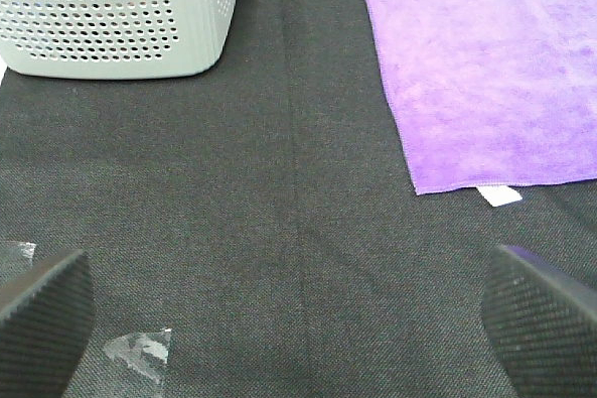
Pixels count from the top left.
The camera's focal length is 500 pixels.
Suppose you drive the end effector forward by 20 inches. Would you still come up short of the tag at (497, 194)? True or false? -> False
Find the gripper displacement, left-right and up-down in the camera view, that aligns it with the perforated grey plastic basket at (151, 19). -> Left by 4.8 inches and up by 0.9 inches
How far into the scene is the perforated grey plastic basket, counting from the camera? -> 18.2 inches
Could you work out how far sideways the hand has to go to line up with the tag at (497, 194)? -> Right by 7.3 inches
